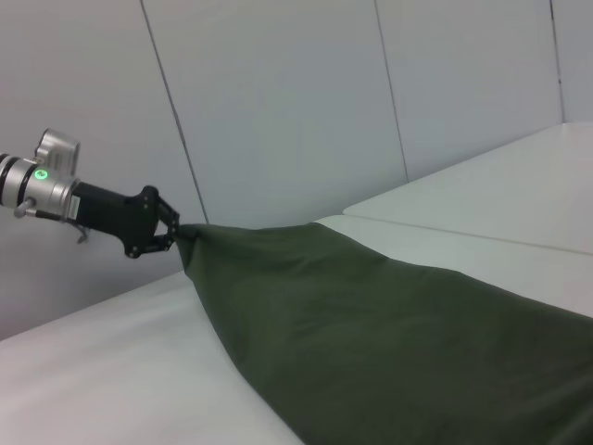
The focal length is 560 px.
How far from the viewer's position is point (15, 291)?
812 millimetres

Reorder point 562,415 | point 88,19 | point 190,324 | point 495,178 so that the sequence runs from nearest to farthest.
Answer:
point 562,415 < point 190,324 < point 88,19 < point 495,178

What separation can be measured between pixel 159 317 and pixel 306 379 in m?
0.302

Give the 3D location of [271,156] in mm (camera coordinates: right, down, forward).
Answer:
(-52, -116, 963)

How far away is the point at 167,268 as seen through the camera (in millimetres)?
903

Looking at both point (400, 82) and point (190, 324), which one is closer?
point (190, 324)

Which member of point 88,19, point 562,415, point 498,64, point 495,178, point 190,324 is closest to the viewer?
point 562,415

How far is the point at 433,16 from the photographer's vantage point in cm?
106.0

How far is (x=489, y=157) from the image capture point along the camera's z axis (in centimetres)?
111.4

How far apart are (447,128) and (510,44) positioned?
219 millimetres

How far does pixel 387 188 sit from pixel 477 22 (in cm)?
37.0

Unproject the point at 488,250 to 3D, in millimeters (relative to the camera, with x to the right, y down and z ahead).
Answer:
(209, 31, 633)

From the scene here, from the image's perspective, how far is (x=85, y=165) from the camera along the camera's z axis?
83.0 centimetres

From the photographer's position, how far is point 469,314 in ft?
1.612

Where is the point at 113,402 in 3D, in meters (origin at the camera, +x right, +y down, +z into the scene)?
(-0.169, 0.160, 0.505)

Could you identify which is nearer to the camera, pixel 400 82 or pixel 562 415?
pixel 562 415

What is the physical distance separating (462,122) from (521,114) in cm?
15.2

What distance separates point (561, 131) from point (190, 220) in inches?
31.03

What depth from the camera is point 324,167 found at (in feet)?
3.320

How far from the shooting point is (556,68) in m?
1.201

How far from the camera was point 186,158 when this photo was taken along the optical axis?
897 mm

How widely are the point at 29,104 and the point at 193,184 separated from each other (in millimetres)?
257

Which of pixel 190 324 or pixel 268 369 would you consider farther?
pixel 190 324
